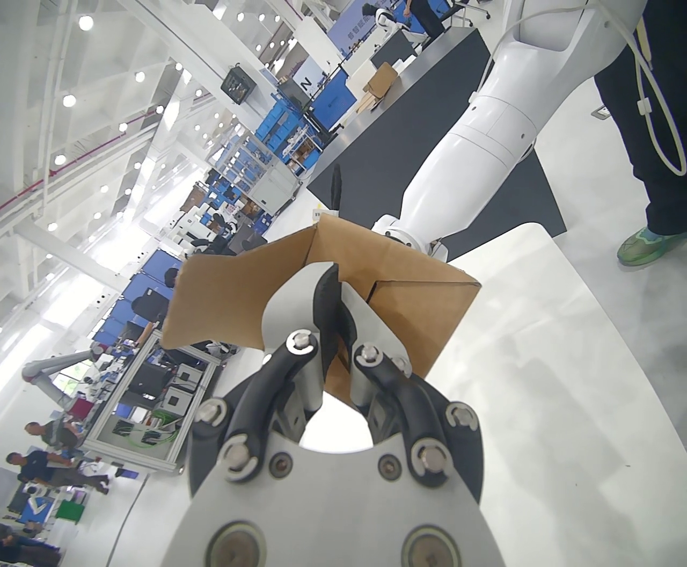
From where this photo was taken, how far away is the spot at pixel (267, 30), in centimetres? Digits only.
531.9
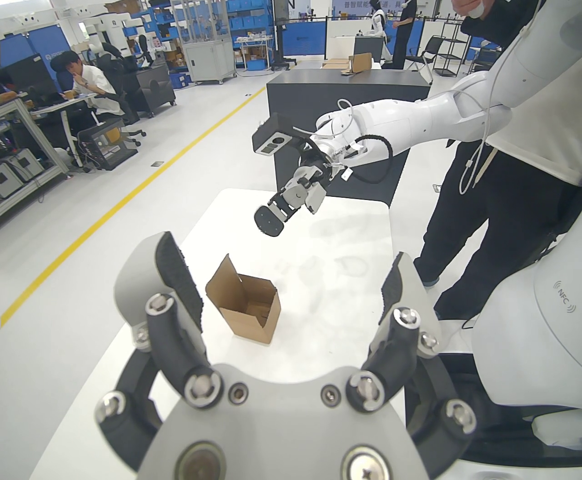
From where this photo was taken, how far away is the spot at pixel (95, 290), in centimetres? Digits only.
134.5
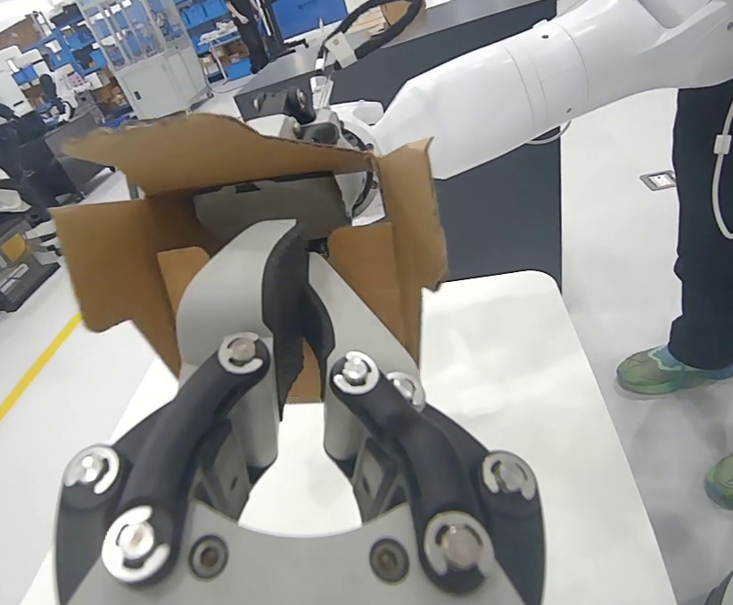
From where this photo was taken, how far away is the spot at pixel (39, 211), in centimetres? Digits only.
309.9
